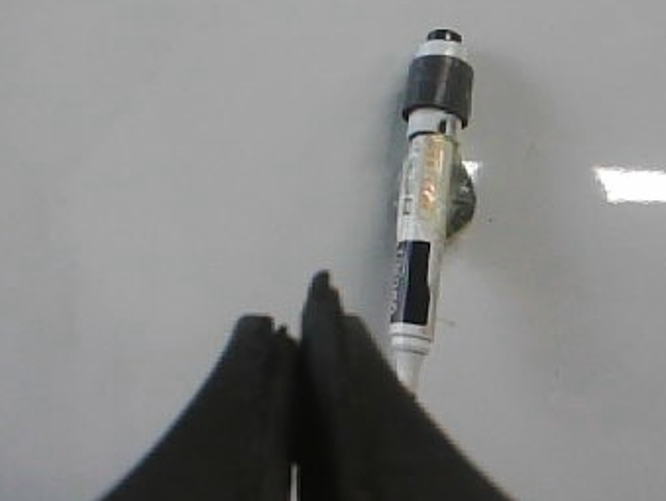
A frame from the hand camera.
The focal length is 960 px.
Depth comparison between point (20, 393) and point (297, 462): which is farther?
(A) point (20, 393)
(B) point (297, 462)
A

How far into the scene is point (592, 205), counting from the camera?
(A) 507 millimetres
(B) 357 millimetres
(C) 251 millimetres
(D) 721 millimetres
B

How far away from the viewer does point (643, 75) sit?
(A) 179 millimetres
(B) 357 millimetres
B

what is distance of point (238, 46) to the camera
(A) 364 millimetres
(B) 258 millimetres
A

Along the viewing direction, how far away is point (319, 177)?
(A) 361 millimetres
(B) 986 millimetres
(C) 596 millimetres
A

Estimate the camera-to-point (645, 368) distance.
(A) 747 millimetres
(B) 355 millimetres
B

